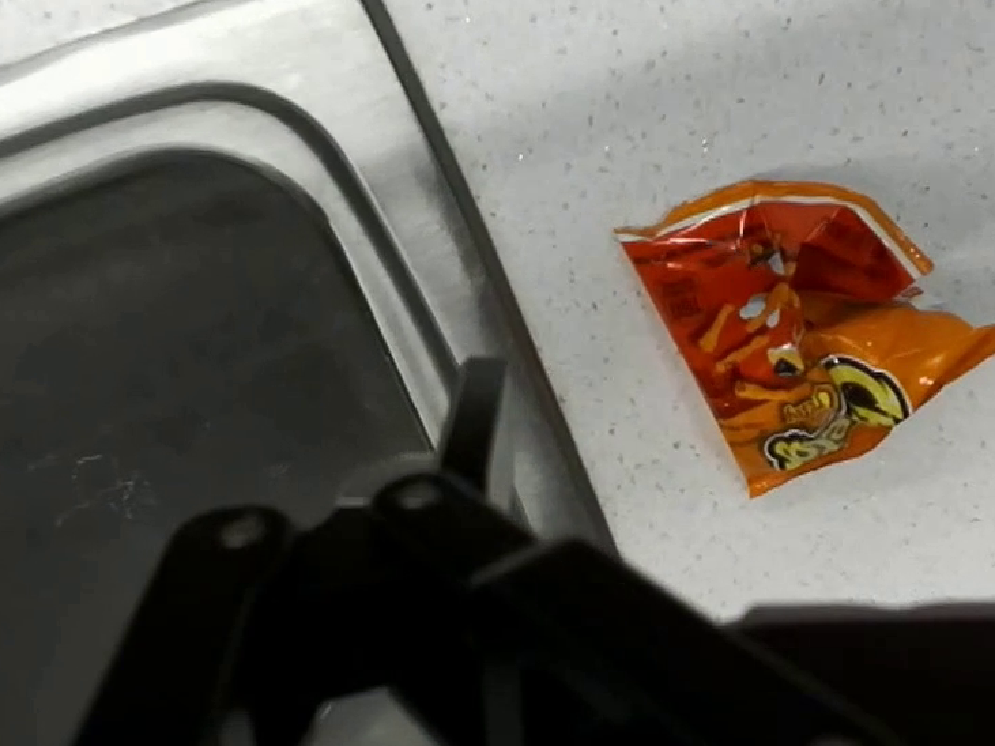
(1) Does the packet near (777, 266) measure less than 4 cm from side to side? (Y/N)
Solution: N
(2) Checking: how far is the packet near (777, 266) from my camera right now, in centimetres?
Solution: In camera coordinates, the packet near (777, 266) has a depth of 33.6 cm.
